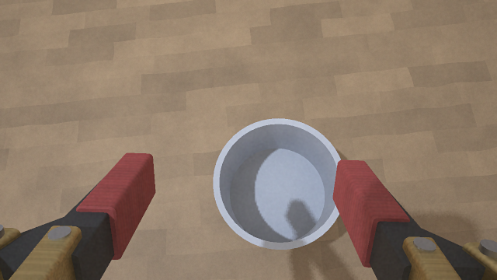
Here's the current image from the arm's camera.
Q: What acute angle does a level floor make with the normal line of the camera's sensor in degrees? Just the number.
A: 71
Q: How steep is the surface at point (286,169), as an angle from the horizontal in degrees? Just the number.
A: 0
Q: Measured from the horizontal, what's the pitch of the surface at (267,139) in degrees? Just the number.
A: 89
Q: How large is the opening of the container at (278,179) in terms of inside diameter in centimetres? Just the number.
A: 8
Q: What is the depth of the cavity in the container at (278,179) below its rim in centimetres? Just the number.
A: 6
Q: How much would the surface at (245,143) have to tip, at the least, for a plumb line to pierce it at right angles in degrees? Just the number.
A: 89
